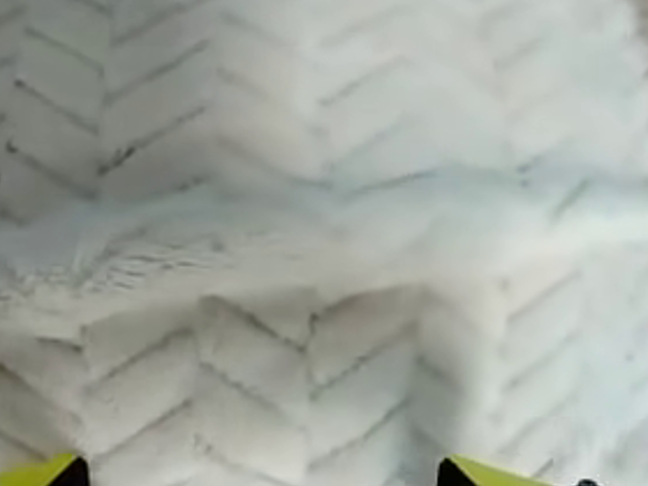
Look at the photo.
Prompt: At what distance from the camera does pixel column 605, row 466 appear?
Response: 12.1 cm.

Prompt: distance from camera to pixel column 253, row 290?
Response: 10.7 cm.

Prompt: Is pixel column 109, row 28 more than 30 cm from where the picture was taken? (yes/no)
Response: No.

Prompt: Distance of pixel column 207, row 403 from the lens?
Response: 10.1 cm.

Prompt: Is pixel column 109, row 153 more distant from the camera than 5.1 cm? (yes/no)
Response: Yes.

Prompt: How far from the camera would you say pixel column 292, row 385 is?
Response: 10.6 cm.

